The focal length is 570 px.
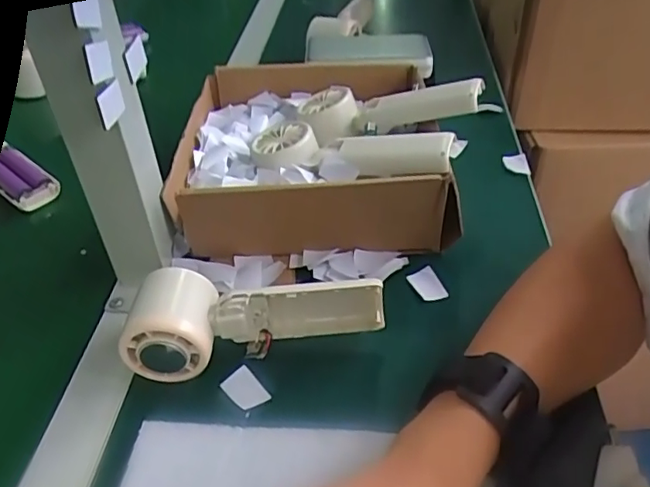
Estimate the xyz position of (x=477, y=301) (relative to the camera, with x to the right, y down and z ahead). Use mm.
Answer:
(113, 43, 427)

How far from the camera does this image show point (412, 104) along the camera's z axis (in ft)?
1.58

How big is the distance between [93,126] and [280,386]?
0.659 ft

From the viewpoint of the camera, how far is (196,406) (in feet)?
1.17

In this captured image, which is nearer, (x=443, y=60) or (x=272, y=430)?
(x=272, y=430)

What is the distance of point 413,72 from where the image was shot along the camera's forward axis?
0.52 m

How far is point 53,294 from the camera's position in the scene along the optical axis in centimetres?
71.4

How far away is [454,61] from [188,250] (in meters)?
0.46

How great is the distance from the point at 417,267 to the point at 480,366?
0.15m

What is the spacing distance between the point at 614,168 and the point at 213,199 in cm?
59.1

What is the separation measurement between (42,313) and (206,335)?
1.488 ft

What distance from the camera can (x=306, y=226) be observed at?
43.3cm

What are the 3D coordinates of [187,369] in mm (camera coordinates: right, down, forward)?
(-88, 80, 368)

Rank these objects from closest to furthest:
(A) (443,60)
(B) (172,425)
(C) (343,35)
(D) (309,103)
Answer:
(B) (172,425)
(D) (309,103)
(C) (343,35)
(A) (443,60)

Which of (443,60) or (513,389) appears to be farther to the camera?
(443,60)

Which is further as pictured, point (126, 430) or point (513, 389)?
point (126, 430)

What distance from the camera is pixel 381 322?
38.0cm

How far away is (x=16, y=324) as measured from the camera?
714mm

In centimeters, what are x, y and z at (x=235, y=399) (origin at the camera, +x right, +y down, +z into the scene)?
(-5.7, 9.9, 36.4)

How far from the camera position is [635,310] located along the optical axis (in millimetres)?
343

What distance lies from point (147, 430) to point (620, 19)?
2.072 feet

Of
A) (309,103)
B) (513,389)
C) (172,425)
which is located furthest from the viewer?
(309,103)

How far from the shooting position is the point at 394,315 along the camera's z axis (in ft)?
1.28
